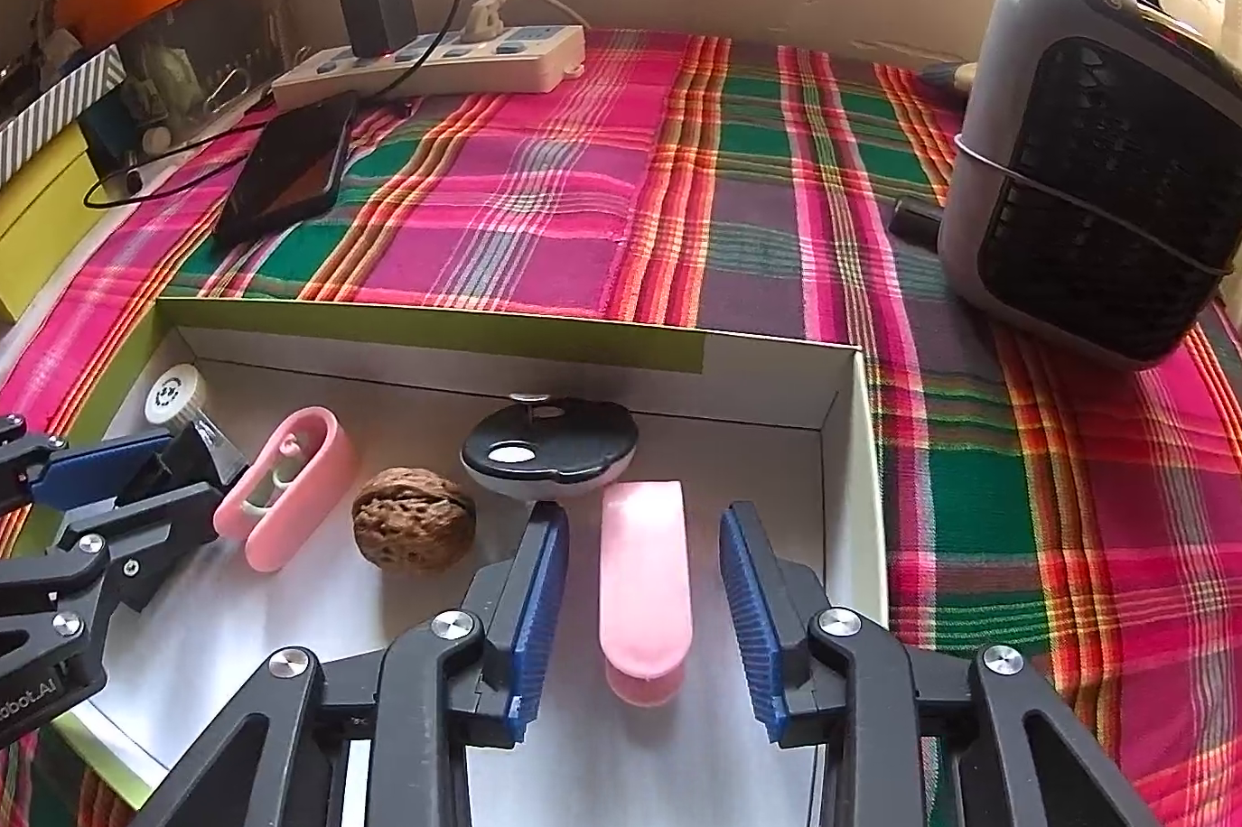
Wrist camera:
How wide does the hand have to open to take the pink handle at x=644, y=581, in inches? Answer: 0.7 in.
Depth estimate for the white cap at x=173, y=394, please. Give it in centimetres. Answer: 14.0 cm.
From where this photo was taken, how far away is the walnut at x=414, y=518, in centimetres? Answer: 11.4 cm.
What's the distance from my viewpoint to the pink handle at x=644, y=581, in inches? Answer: 4.1 in.
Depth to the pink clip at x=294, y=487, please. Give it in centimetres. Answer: 12.3 cm.
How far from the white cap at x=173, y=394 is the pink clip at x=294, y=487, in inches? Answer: 2.9 in.
